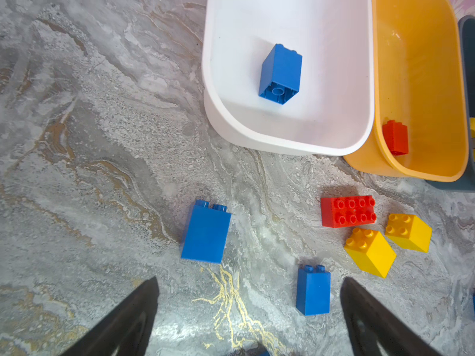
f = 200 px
Q1. Where should a highlight box go to cover the shallow white plastic tub seen at x=321, y=122, right or left?
A1. right

Q2. If someone blew on the shallow white plastic tub seen at x=321, y=122 from the side facing away from the middle of the photo, which way would it drift in the image, left or right?
A2. left

